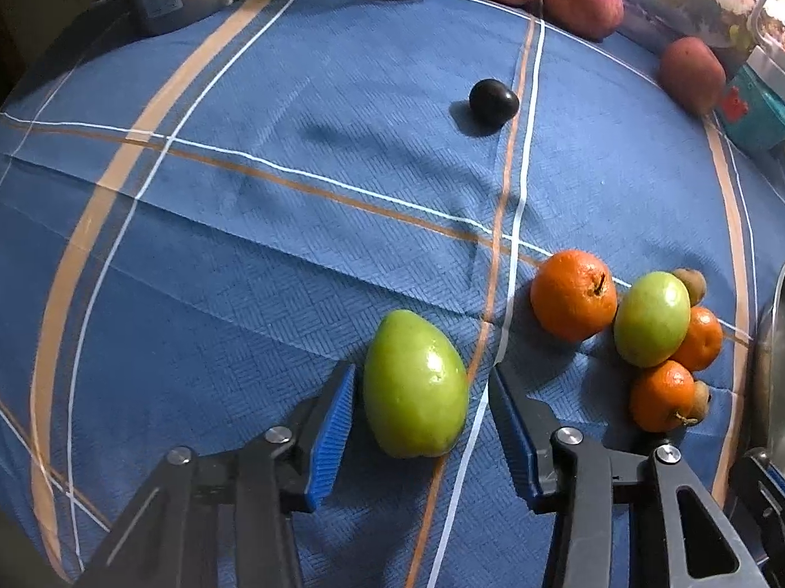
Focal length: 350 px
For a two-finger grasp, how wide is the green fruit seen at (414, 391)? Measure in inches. Just about 1.4in.
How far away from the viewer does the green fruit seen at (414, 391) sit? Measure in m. 0.103m or so.
